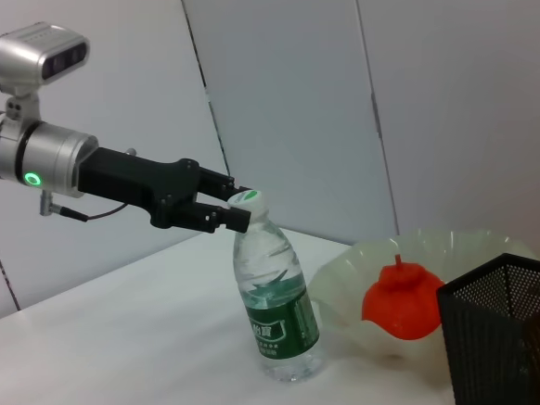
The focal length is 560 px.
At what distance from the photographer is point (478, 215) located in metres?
0.605

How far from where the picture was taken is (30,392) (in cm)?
62.4

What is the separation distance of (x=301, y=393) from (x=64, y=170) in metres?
0.281

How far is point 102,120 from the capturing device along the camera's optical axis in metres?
0.909

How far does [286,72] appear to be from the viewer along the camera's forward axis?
31.20 inches

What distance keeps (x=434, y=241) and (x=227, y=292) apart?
0.279 metres

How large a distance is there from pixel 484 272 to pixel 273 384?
0.225 meters

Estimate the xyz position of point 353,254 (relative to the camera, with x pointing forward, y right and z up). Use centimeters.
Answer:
(63.0, 9.3, -5.8)

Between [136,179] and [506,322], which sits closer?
[506,322]

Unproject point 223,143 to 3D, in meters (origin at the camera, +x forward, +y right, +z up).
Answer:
(1.025, -0.086, 0.109)

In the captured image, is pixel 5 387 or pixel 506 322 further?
pixel 5 387

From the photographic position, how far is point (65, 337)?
73.8 cm

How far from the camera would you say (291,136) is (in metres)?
0.838

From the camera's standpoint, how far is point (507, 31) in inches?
19.86

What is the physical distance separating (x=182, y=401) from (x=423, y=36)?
1.425 ft

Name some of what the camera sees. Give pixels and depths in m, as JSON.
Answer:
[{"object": "bottle", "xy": [276, 304], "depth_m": 0.493}]

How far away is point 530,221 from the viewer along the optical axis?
1.816 feet

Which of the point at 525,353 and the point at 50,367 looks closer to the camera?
the point at 525,353
